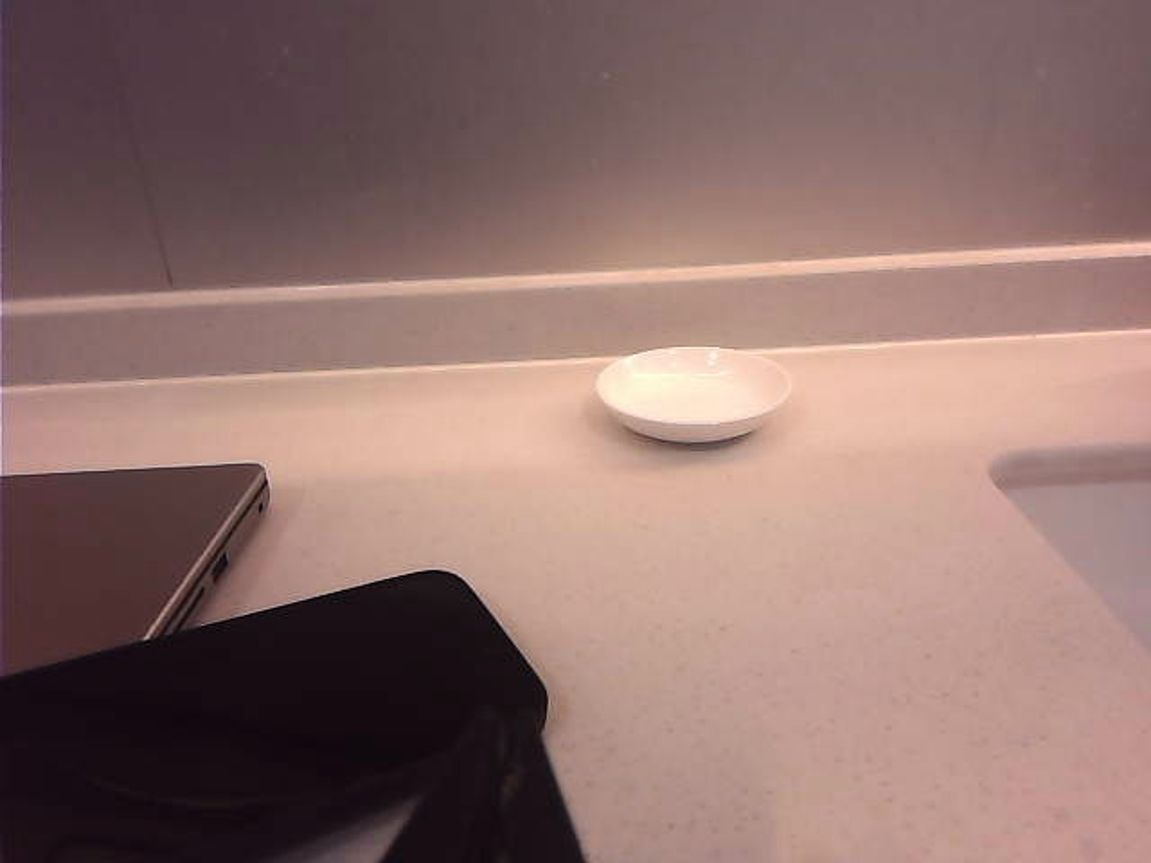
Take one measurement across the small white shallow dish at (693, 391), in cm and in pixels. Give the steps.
Physical size ≈ 9.8 cm
Edges: (596, 396), (790, 396)
Apparent size = 790 - 596 = 194 px
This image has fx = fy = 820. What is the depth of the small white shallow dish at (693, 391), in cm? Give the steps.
Distance from the camera = focal length · physical size / apparent size = 820 · 9.8 / 194 = 41.4 cm
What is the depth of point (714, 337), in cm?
51.5
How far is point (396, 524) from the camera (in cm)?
35.4
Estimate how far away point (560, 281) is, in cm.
50.3
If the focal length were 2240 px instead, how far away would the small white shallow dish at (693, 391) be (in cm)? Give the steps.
Distance from the camera = focal length · physical size / apparent size = 2240 · 9.8 / 194 = 113.2 cm
